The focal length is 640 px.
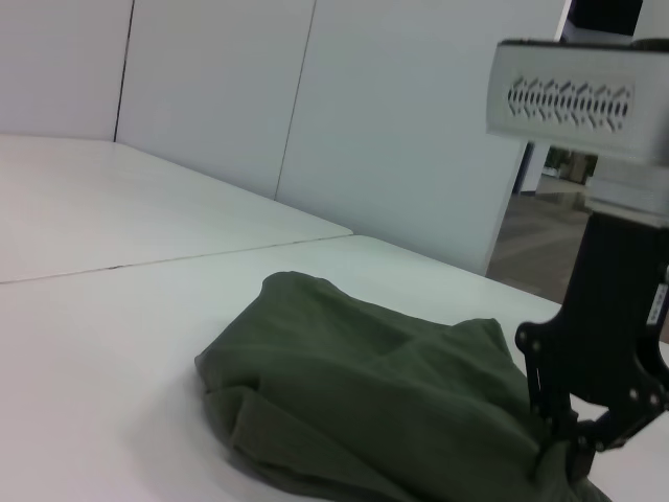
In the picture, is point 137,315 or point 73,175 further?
point 73,175

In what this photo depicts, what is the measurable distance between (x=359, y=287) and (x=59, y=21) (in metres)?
0.763

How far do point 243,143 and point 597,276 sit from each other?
0.911m

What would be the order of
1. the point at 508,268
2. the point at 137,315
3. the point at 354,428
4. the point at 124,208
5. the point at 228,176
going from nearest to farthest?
1. the point at 354,428
2. the point at 137,315
3. the point at 124,208
4. the point at 228,176
5. the point at 508,268

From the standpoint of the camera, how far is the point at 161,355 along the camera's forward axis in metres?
0.457

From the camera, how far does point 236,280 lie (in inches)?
25.60

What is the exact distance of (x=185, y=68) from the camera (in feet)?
3.864

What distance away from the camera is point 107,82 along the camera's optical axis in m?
1.221

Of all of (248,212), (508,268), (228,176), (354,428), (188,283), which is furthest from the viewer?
(508,268)

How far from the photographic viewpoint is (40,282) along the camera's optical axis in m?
0.534

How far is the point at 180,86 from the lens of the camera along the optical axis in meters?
1.190

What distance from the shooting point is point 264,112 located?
1.108m

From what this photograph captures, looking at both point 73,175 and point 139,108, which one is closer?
point 73,175

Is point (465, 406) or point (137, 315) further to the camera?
point (137, 315)

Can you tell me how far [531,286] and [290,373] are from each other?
12.336 ft

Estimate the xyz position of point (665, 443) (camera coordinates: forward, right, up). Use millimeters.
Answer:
(503, 264, -148)

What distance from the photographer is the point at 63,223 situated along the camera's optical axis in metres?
0.707

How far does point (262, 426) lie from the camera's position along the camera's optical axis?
35.8 centimetres

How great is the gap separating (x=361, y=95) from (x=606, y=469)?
0.710 meters

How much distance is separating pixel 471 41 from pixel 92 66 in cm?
69.5

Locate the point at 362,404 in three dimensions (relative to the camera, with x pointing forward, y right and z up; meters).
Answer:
(0.361, 0.019, -0.084)

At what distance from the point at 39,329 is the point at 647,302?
385 mm

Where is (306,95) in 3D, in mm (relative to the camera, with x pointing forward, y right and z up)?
(1062, -35, 266)
